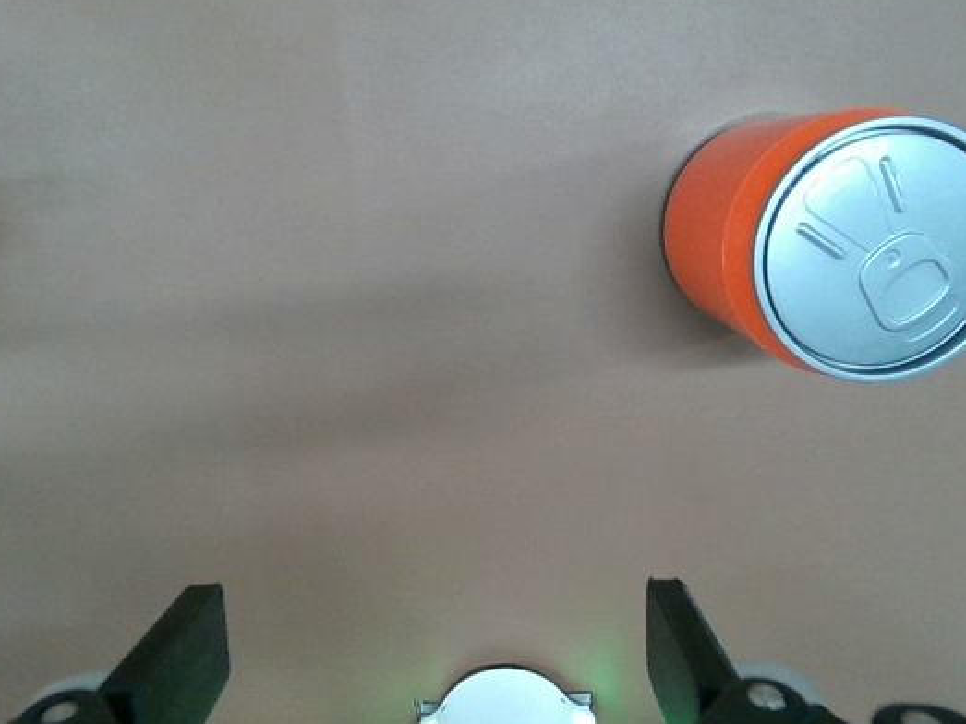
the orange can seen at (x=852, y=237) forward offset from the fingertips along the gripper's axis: 27.7 cm
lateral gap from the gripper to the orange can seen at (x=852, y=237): Right: 23.6 cm
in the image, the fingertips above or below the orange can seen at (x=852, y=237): Below
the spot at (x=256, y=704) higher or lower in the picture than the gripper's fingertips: Lower
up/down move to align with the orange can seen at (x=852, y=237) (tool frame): Up: 8.5 cm
